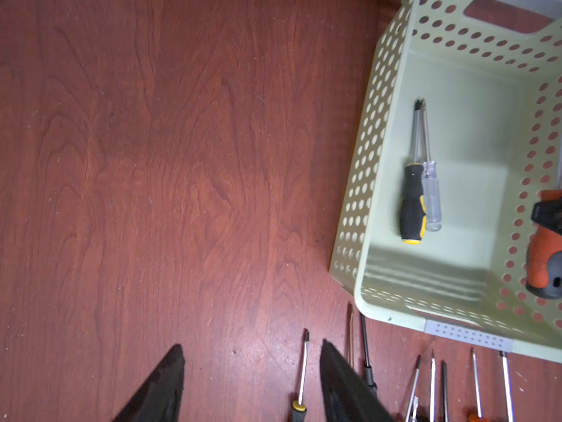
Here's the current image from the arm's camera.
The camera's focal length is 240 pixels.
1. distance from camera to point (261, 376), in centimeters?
27.0 cm
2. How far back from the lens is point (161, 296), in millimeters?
254 mm
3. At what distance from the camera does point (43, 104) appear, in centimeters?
24.1 cm
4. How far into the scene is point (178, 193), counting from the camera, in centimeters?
26.2 cm
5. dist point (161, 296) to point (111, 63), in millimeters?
258 mm
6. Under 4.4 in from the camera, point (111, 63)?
no
